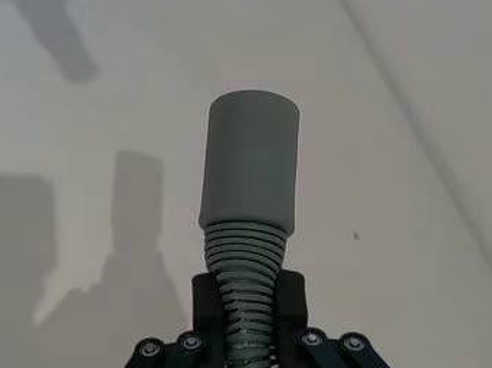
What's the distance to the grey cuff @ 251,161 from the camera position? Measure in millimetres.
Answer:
170 mm
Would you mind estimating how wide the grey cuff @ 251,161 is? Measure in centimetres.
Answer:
2.8 cm
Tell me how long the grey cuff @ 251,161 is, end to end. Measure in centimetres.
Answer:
4.0 cm
